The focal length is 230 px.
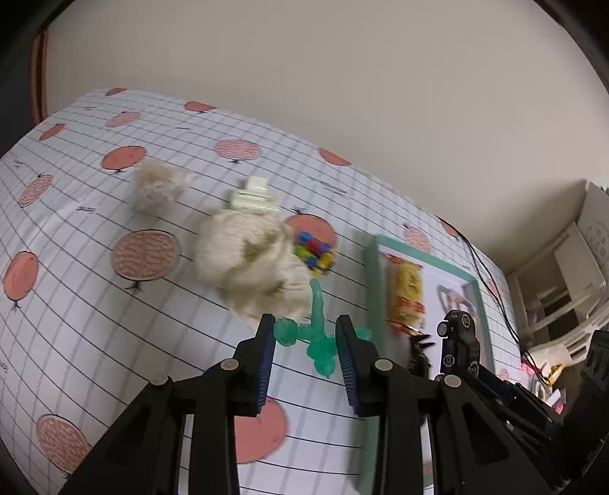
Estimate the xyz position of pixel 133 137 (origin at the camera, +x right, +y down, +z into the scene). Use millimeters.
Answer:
(-271, -198, 259)

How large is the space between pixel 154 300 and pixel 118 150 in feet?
0.84

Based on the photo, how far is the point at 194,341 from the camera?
0.555ft

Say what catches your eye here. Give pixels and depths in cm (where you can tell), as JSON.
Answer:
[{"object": "teal-rimmed white tray", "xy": [371, 274], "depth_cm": 25.7}, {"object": "cream lace cloth", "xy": [247, 259]}, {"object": "car", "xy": [459, 343], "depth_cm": 14.2}]

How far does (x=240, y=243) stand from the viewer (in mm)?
181

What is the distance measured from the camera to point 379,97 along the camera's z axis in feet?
1.10

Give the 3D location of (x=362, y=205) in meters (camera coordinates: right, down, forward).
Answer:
(0.092, -0.089, 0.349)

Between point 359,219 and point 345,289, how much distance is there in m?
0.12

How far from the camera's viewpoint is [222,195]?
260mm

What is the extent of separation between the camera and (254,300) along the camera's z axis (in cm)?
17.8

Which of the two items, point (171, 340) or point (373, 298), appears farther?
point (373, 298)

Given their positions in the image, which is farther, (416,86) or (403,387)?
(416,86)

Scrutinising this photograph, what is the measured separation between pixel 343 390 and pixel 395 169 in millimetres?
417

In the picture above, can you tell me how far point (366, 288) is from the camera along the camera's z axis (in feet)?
0.85

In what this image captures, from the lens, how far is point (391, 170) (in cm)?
43.0

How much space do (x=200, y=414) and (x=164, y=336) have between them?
137 mm

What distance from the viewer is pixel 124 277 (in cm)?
16.9

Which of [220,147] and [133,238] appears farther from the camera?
[220,147]
